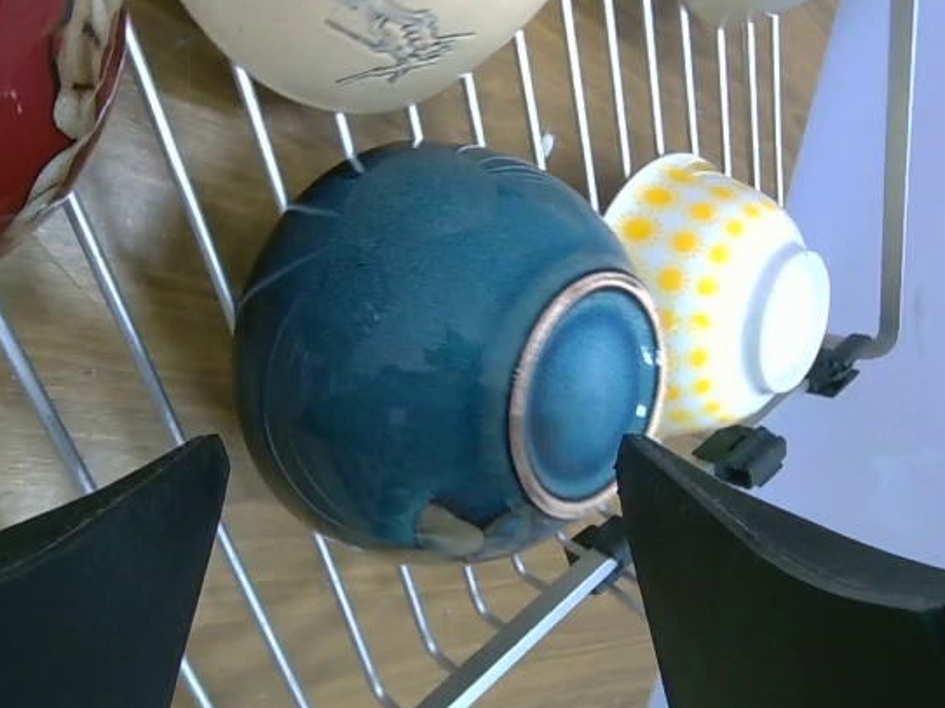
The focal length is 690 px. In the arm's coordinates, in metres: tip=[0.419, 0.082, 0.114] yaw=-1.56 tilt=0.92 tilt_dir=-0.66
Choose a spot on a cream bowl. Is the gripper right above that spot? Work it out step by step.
Cream bowl: at (356, 11)
Where the gripper would land: (417, 451)
Error right in the picture ≈ -0.004 m
Error up in the picture ≈ 0.091 m
Picture right, in the arm's axes = (cos(yaw), sin(yaw)) = (cos(-1.56), sin(-1.56)) = (0.011, -1.000)
Picture up, in the arm's axes = (-sin(yaw), cos(yaw)) = (1.000, 0.011)
Move = error right * picture right + error up * picture up = -0.004 * (0.011, -1.000) + 0.091 * (1.000, 0.011) = (0.091, 0.005) m
New position = tip + move = (0.419, 0.082) + (0.091, 0.005) = (0.510, 0.087) m
Distance to move = sqrt(0.091^2 + 0.005^2) = 0.091 m
Lined up (within 0.02 m)? 0.091 >= 0.02, so no
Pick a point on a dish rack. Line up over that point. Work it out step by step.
Dish rack: at (898, 149)
Where the gripper would land: (417, 451)
Error right in the picture ≈ 0.272 m
Error up in the picture ≈ 0.080 m
Picture right, in the arm's axes = (cos(yaw), sin(yaw)) = (cos(-1.56), sin(-1.56)) = (0.011, -1.000)
Picture up, in the arm's axes = (-sin(yaw), cos(yaw)) = (1.000, 0.011)
Move = error right * picture right + error up * picture up = 0.272 * (0.011, -1.000) + 0.080 * (1.000, 0.011) = (0.083, -0.271) m
New position = tip + move = (0.419, 0.082) + (0.083, -0.271) = (0.502, -0.189) m
Distance to move = sqrt(0.083^2 + (-0.271)^2) = 0.283 m
Lined up to begin with (within 0.02 m)? 0.283 >= 0.02, so no
